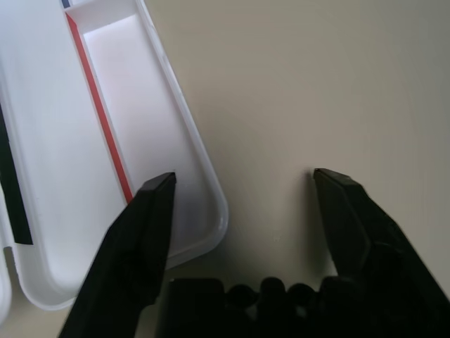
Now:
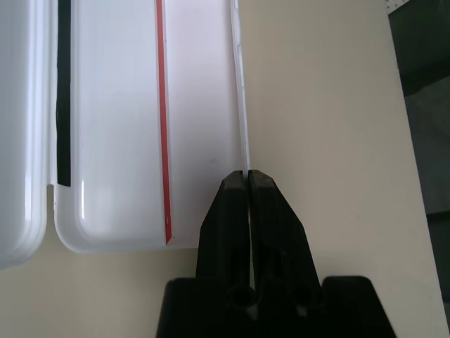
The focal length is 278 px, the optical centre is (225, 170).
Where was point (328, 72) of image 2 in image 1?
[382, 135]
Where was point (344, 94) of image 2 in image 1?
[395, 164]
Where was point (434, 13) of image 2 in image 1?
out of view
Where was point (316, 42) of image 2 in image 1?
[376, 99]
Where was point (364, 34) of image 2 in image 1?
[430, 107]
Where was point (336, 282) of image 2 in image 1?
on the gripper
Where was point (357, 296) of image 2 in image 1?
on the gripper
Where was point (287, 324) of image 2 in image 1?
on the gripper
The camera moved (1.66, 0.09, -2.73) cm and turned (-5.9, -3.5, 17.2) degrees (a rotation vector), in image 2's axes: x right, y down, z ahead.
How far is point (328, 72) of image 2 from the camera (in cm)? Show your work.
Same point in image 1: (382, 135)
Lens distortion: small
With the camera's turn undone = (382, 135) rotated by (5.9, 3.5, -17.2) degrees = (387, 53)
Shift in x = 387 − 328 = 59 px
Pixels from centre = 387 − 225 = 162 px
Depth = (focal length × move right − pixels from centre × move ahead) ÷ shift = (278 × 1.66 − 162 × (-2.73)) ÷ 59 = (461.48 − (-442.26)) ÷ 59 = 903.74 ÷ 59 = 15.3 cm
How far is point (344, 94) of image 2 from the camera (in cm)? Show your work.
Same point in image 1: (395, 164)
Lens distortion: small
With the camera's turn undone = (395, 164) rotated by (5.9, 3.5, -17.2) degrees = (408, 79)
Shift in x = 408 − 344 = 64 px
Pixels from centre = 408 − 225 = 183 px
Depth = (focal length × move right − pixels from centre × move ahead) ÷ shift = (278 × 1.66 − 183 × (-2.73)) ÷ 64 = (461.48 − (-499.59)) ÷ 64 = 961.07 ÷ 64 = 15.0 cm
